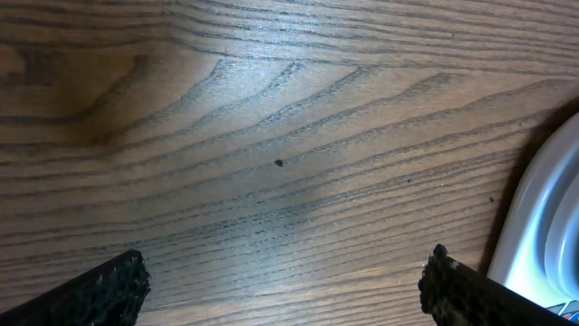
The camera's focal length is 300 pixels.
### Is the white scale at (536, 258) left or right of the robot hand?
It's right for the white scale at (536, 258).

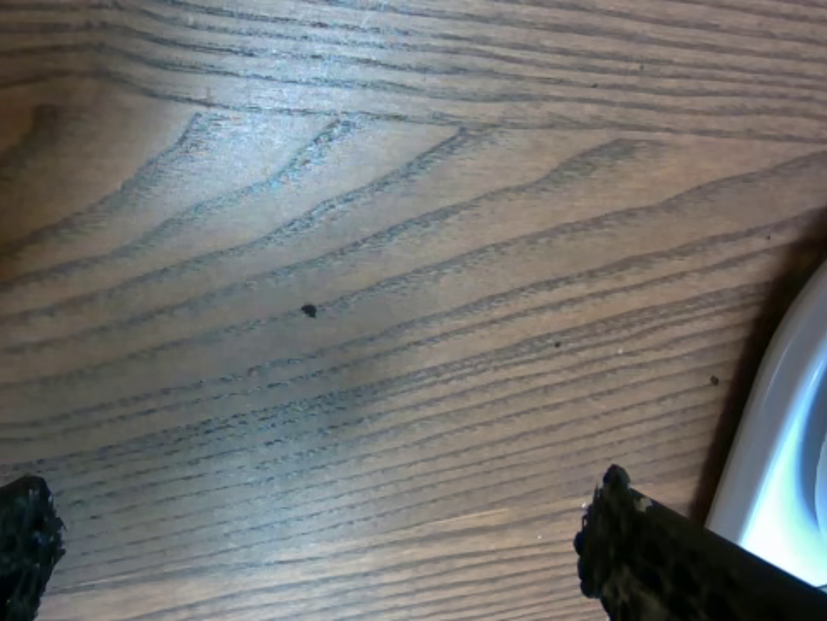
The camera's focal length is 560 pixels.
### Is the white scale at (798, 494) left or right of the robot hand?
It's right for the white scale at (798, 494).

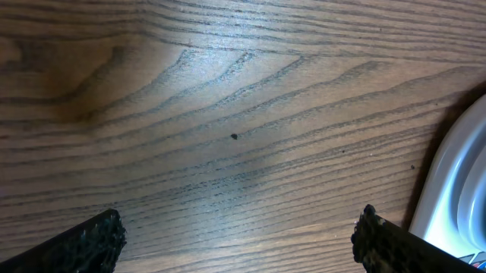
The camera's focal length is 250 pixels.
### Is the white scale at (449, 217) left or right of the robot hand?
It's right for the white scale at (449, 217).

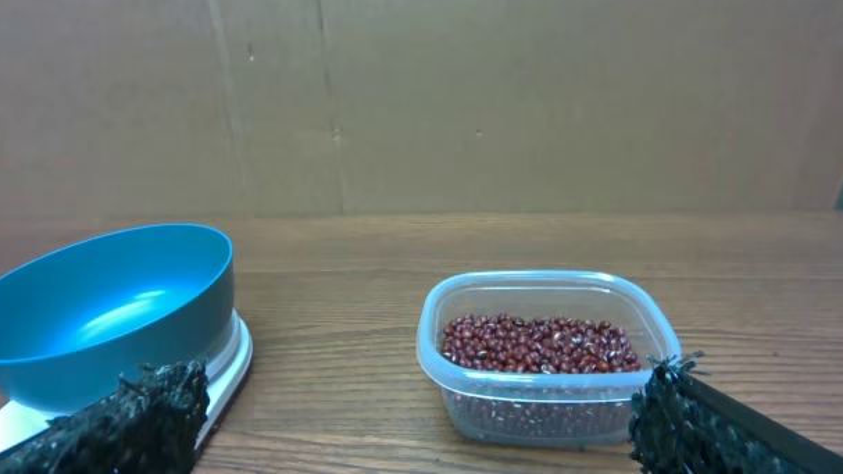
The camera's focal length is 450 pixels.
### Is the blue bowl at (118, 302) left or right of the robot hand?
It's left for the blue bowl at (118, 302).

